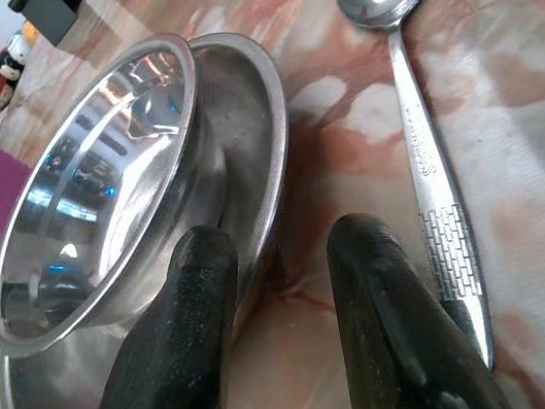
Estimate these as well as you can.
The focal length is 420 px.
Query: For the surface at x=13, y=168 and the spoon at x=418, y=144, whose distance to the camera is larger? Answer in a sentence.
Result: Ranking the surface at x=13, y=168 and the spoon at x=418, y=144 by depth, the farther comes out as the surface at x=13, y=168.
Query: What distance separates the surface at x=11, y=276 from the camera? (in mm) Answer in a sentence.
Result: From the lens, the surface at x=11, y=276 is about 190 mm away.
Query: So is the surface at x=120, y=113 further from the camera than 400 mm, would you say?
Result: no
